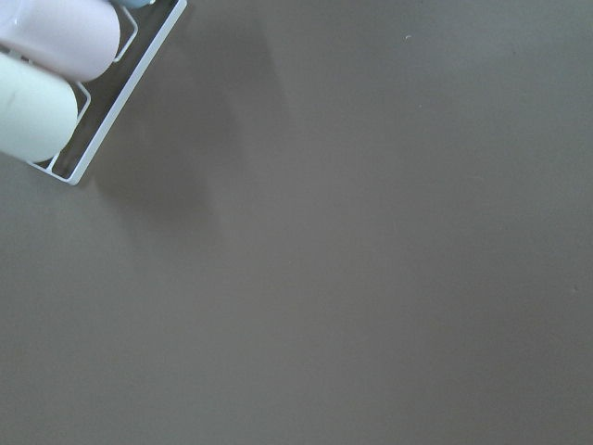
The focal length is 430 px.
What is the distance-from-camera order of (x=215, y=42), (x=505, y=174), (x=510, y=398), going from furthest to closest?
(x=215, y=42) > (x=505, y=174) > (x=510, y=398)

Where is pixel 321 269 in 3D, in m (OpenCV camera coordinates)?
(0.022, 0.041, 0.395)

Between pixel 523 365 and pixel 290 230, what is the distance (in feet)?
0.782

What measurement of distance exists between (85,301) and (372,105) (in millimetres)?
326

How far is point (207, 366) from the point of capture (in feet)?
1.269

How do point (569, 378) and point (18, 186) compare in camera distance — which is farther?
point (18, 186)

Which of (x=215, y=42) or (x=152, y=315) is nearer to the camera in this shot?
(x=152, y=315)

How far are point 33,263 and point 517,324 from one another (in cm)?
44.7

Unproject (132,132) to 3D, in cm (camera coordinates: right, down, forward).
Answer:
(-16.0, -9.0, 41.8)

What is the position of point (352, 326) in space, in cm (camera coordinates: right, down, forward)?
(5.0, 9.1, 38.8)

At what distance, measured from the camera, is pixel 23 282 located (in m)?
0.402

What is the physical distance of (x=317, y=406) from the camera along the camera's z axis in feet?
1.245

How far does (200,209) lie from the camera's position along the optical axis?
1.332ft

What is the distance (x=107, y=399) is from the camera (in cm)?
38.6

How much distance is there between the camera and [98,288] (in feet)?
1.309

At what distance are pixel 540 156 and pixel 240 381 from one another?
34.6 cm

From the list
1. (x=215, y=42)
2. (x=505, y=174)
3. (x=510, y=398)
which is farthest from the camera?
(x=215, y=42)

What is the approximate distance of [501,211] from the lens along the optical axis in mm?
397

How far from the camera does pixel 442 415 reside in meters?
0.376

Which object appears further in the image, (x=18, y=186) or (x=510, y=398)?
(x=18, y=186)

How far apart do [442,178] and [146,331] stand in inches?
12.08

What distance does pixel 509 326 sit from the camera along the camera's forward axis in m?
0.384

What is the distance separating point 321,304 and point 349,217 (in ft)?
0.276
